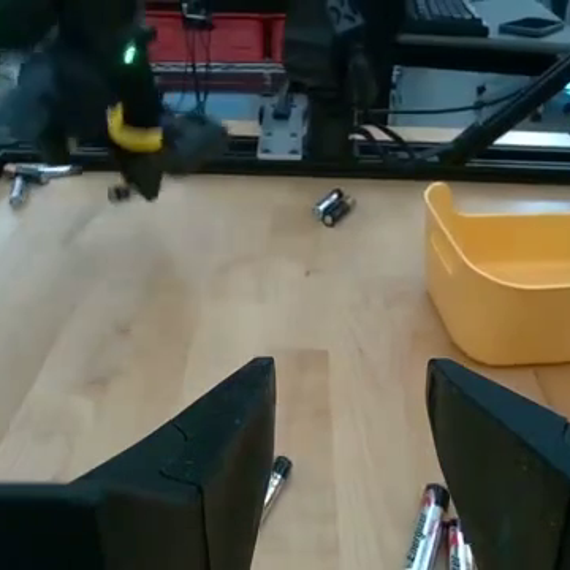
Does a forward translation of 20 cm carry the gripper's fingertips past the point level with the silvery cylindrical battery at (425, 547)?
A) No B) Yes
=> B
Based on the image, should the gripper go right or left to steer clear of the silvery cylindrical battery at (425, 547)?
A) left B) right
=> A
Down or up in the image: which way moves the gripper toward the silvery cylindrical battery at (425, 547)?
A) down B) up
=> A
